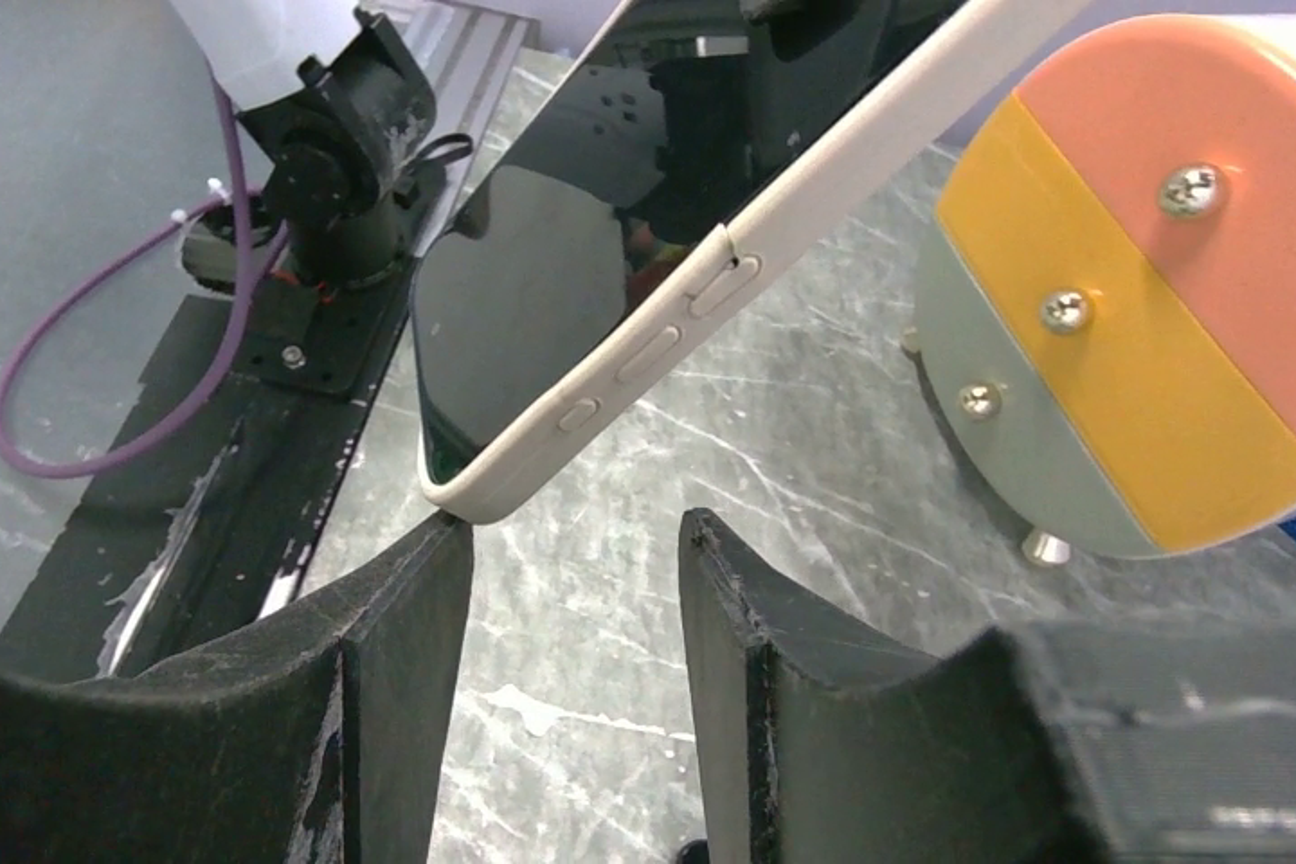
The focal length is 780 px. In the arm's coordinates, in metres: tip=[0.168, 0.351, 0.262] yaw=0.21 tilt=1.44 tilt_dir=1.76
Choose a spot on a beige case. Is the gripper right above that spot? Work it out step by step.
Beige case: at (546, 427)
Spot straight below the gripper: (521, 758)
Error right in the picture ≈ -0.008 m (measured parallel to the ground, though from here the point appears right of the landing spot)
Error up in the picture ≈ 0.007 m
Picture right, in the arm's axes = (cos(yaw), sin(yaw)) = (cos(0.21), sin(0.21)) = (0.978, 0.208)
Picture up, in the arm's axes = (-sin(yaw), cos(yaw)) = (-0.208, 0.978)
Move = error right × picture right + error up × picture up = -0.008 × (0.978, 0.208) + 0.007 × (-0.208, 0.978) = (-0.009, 0.005) m
Goal = tip + move = (0.168, 0.351) + (-0.009, 0.005) = (0.159, 0.356) m
Length of the move = √((-0.009)² + 0.005²) = 0.010 m
Lined up (within 0.02 m)? 0.010 < 0.02, so yes
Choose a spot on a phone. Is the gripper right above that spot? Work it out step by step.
Phone: at (611, 301)
Spot straight below the gripper: (521, 758)
Error right in the picture ≈ 0.001 m
Error up in the picture ≈ 0.022 m
Picture right, in the arm's axes = (cos(yaw), sin(yaw)) = (cos(0.21), sin(0.21)) = (0.978, 0.208)
Picture up, in the arm's axes = (-sin(yaw), cos(yaw)) = (-0.208, 0.978)
Move = error right × picture right + error up × picture up = 0.001 × (0.978, 0.208) + 0.022 × (-0.208, 0.978) = (-0.004, 0.022) m
Goal = tip + move = (0.168, 0.351) + (-0.004, 0.022) = (0.164, 0.373) m
Length of the move = √((-0.004)² + 0.022²) = 0.022 m
Lined up (within 0.02 m)? 0.022 ≥ 0.02, so no
